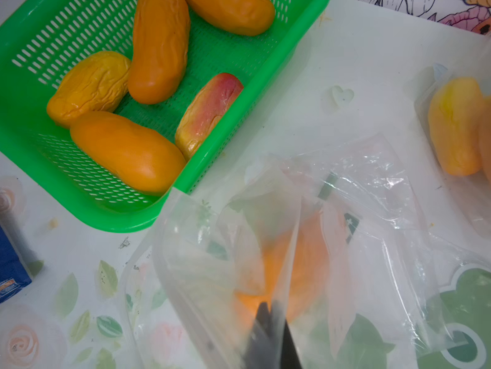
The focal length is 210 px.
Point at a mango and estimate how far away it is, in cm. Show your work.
Pixel: (93, 87)
Edges: (66, 128), (117, 52)
Size in pixels = sqrt((117 - 66)^2 + (128 - 52)^2) = 92 px
Physical size ≈ 11.0 cm
Depth = focal length * physical size / size in pixels = 210 * 11.0 / 92 = 25.1 cm
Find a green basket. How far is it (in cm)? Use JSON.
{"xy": [56, 29], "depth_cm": 24.6}
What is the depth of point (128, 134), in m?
0.222
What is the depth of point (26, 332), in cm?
24.6
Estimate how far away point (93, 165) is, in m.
0.253
